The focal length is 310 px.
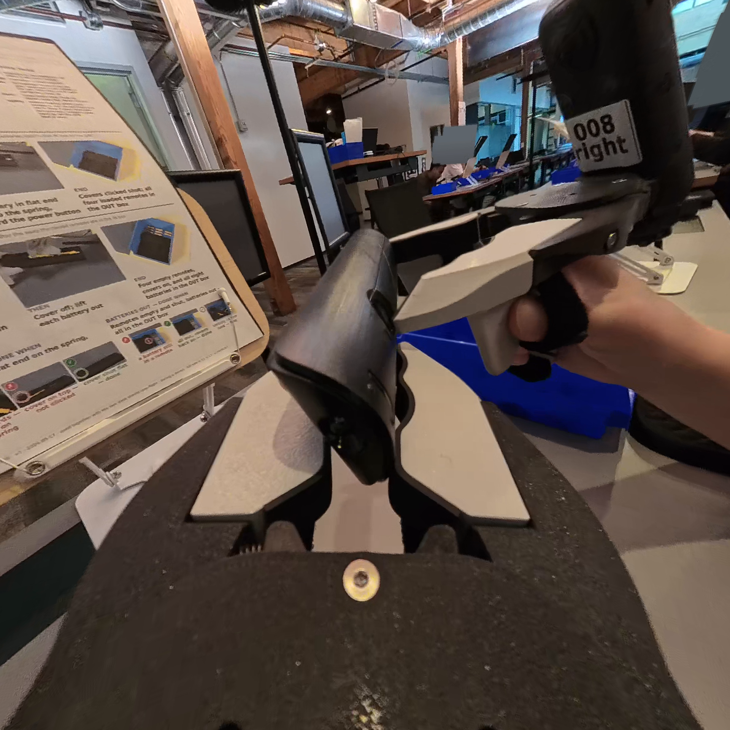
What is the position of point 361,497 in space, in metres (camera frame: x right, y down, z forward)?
(-0.004, 0.145, 0.336)

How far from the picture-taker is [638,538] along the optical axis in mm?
252

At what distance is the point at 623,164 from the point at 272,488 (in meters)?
0.22

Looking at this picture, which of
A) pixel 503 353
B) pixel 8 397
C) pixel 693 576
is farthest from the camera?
pixel 8 397

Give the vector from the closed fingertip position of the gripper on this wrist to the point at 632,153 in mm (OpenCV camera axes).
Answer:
(131, -95, 5)

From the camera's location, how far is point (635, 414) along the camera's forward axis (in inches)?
13.57

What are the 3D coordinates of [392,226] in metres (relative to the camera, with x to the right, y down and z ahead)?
(0.123, -0.611, 1.353)

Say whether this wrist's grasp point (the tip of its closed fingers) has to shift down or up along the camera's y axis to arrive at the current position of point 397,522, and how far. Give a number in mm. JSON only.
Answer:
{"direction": "down", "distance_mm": 164}

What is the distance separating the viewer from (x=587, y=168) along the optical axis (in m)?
0.18

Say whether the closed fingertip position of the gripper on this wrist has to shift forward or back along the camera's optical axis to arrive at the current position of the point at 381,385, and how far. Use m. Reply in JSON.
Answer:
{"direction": "back", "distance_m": 0.068}

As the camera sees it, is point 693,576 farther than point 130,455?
No

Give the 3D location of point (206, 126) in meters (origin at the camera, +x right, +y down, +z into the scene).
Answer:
(-1.274, -1.922, 2.464)

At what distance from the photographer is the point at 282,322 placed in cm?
303.7

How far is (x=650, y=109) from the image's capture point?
13.6cm

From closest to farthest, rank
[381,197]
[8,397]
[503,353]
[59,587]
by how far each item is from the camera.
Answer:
[503,353]
[8,397]
[59,587]
[381,197]

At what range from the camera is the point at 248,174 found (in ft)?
8.74

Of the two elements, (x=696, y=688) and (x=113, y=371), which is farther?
(x=113, y=371)

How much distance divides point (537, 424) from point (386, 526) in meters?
0.22

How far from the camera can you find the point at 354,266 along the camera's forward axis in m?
0.12

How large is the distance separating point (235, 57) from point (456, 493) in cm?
616.2

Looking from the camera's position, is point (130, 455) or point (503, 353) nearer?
point (503, 353)

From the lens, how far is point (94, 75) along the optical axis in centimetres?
285.6

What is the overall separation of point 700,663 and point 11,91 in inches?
29.14

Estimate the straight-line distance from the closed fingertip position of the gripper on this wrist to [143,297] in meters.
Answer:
0.31

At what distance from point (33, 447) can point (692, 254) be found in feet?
4.39

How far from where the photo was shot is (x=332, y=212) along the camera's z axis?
0.98 metres

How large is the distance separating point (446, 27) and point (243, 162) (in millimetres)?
4416
